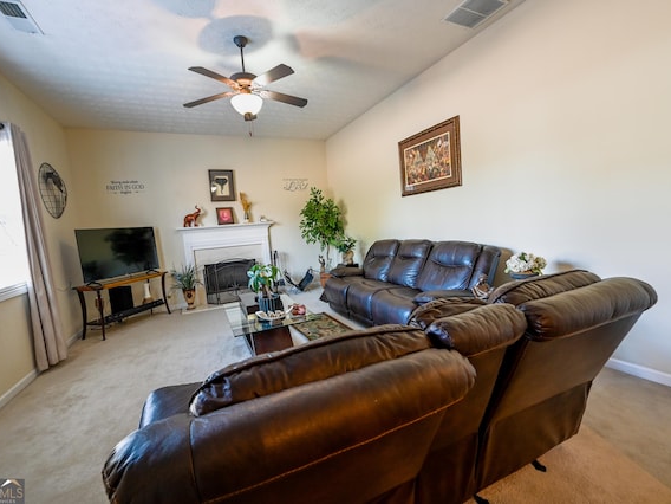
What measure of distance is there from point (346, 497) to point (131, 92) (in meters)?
4.18

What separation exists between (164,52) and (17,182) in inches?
69.3

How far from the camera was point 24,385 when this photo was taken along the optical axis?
7.82ft

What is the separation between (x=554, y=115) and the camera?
2386mm

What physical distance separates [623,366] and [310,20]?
356 cm

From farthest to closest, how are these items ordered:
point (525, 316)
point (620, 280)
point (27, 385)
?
point (27, 385) → point (620, 280) → point (525, 316)

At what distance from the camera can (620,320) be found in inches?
46.3

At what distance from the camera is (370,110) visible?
4.45 m

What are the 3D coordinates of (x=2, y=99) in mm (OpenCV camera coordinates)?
(-3134, -1429, 2660)

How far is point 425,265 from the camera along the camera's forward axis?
3.29 metres

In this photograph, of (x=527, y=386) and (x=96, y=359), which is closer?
(x=527, y=386)

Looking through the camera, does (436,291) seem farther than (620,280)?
Yes

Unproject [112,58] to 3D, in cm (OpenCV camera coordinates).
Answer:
(-203, -176, 261)

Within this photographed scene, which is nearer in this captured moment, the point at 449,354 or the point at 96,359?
the point at 449,354

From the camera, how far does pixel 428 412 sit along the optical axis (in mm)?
683

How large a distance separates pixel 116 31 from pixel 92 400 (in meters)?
2.87

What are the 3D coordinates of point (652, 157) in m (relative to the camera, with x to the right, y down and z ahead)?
(2.04, -0.60, 1.95)

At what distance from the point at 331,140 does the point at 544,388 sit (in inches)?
206

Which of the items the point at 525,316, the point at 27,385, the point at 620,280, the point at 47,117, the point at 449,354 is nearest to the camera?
the point at 449,354

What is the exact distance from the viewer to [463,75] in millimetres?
3013

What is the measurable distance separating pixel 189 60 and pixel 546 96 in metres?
3.15

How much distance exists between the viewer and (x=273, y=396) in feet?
1.99

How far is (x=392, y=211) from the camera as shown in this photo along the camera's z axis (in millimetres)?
4277
